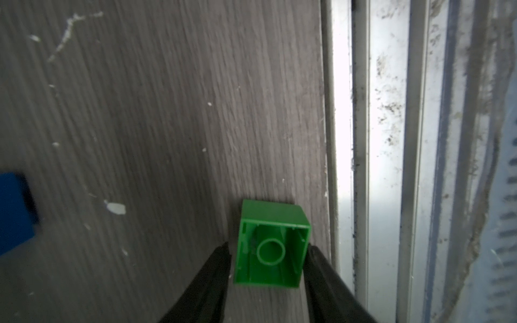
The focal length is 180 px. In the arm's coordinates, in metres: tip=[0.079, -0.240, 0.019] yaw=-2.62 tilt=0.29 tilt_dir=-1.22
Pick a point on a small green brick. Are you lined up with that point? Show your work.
Small green brick: pixel (286, 224)
Where the gripper would land: (263, 257)
Gap right in the picture ≈ 0.010 m
Gap up in the picture ≈ 0.024 m
Picture right, in the arm's axes = (cos(yaw), sin(yaw)) = (cos(-2.62), sin(-2.62)) = (-0.867, -0.498)
Picture up, in the arm's axes = (-sin(yaw), cos(yaw)) = (0.498, -0.867)
Move = gap right · picture right + gap up · picture up = 0.010 · (-0.867, -0.498) + 0.024 · (0.498, -0.867) = (0.003, -0.026) m
Target = tip + move = (0.079, -0.240) + (0.003, -0.026) = (0.082, -0.266) m
Length of the move = √(0.003² + (-0.026)²) = 0.026 m
Lined up (within 0.02 m)? 0.026 ≥ 0.02, so no
